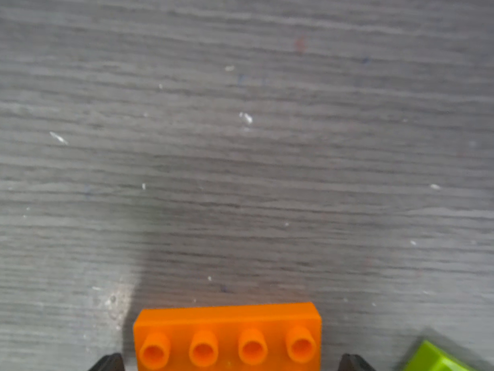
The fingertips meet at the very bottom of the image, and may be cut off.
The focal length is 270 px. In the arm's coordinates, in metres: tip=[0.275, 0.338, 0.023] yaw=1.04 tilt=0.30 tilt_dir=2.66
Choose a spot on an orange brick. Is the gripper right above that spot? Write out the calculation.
Orange brick: pixel (227, 361)
Going straight down, the gripper lands at: (241, 367)
Gap right in the image ≈ -0.005 m
Gap up in the image ≈ 0.006 m
Image right, in the arm's axes = (cos(yaw), sin(yaw)) = (cos(1.04), sin(1.04)) = (0.506, 0.862)
Image up, in the arm's axes = (-sin(yaw), cos(yaw)) = (-0.862, 0.506)
Move = gap right × image right + gap up × image up = -0.005 × (0.506, 0.862) + 0.006 × (-0.862, 0.506) = (-0.008, -0.001) m
Goal = tip + move = (0.275, 0.338) + (-0.008, -0.001) = (0.267, 0.337) m
Distance to move = √((-0.008)² + (-0.001)²) = 0.008 m
Lined up (within 0.02 m)? 0.008 < 0.02, so yes
